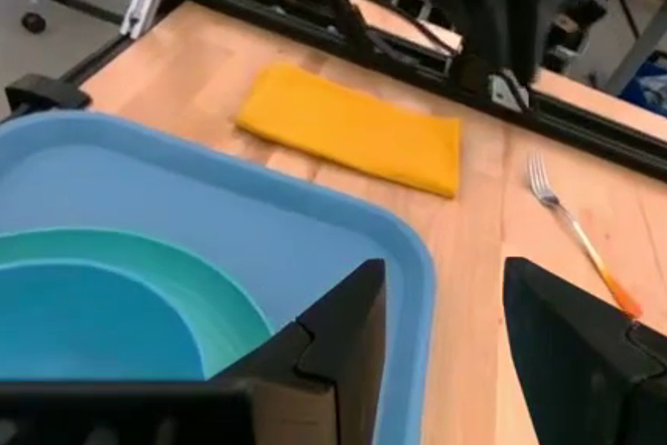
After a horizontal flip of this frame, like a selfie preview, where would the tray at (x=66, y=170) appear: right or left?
Right.

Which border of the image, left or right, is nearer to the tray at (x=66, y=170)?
Left.

